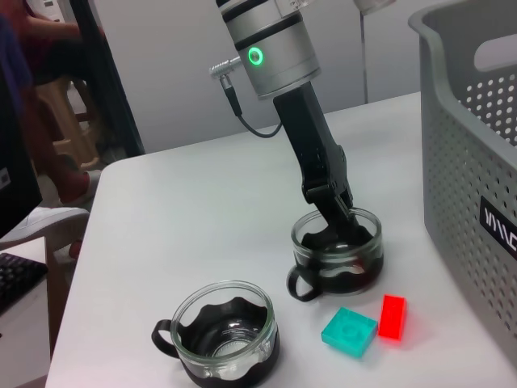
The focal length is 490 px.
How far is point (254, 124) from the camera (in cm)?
81.1
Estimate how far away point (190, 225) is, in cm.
53.7
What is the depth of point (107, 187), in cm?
64.2
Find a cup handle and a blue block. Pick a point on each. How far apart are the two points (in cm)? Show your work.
Cup handle: pixel (158, 339), depth ~ 37.0 cm
Blue block: pixel (350, 331), depth ~ 36.4 cm
Difference in the image plane ~ 14.4 cm
Depth difference = 37.0 - 36.4 = 0.6 cm
Straight-line distance = sqrt(difference in the image plane**2 + depth difference**2) = sqrt(14.4**2 + 0.6**2) = 14.4 cm
